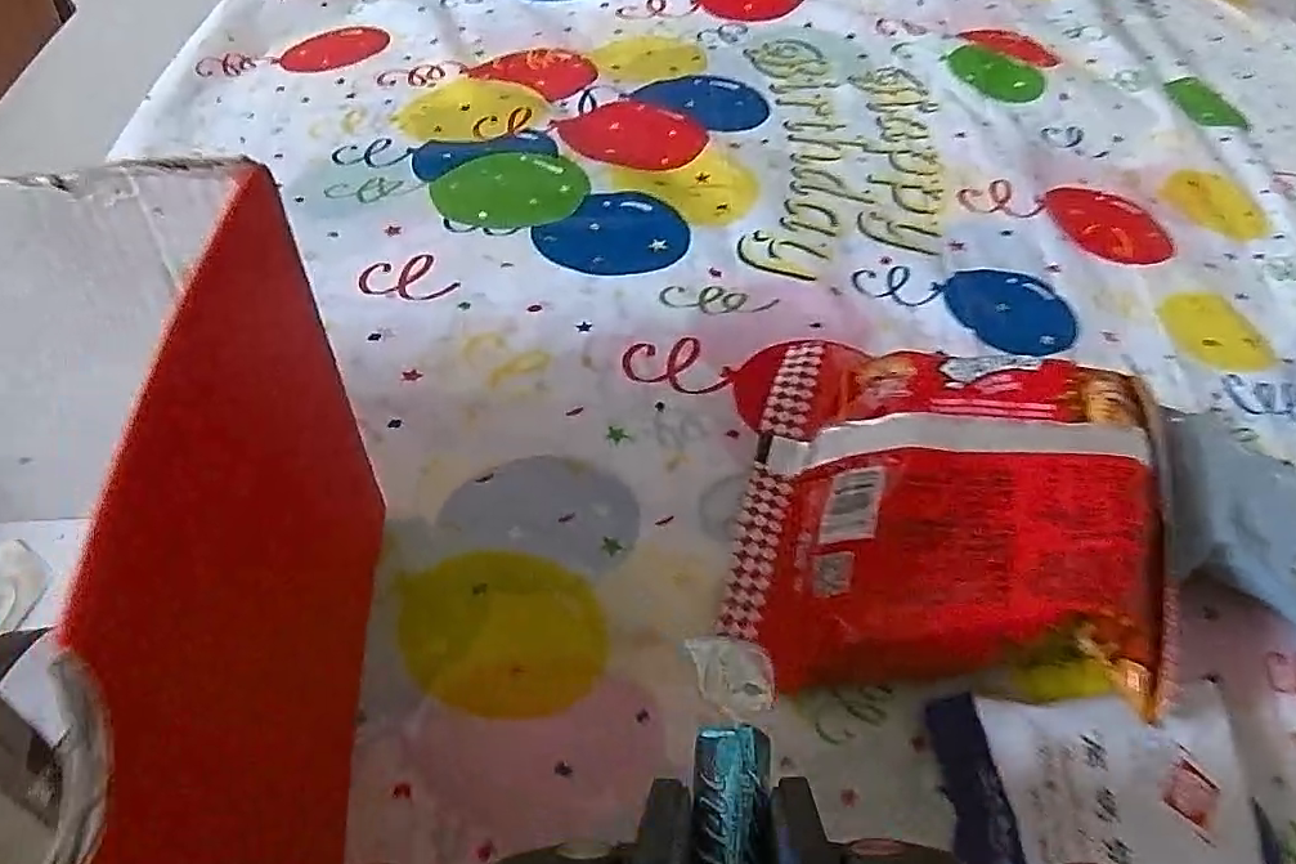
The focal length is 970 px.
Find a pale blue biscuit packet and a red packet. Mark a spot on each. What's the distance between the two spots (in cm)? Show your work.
Pale blue biscuit packet: pixel (1255, 525), depth ≈ 21.1 cm
Red packet: pixel (933, 514), depth ≈ 19.6 cm
Difference in the image plane ≈ 8.6 cm
Depth difference = 21.1 - 19.6 = 1.5 cm
Distance = sqrt(difference in the image plane^2 + depth difference^2) = sqrt(8.6^2 + 1.5^2) = 8.7 cm
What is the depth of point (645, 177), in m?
0.282
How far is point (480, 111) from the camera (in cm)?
29.8
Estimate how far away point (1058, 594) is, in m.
0.180
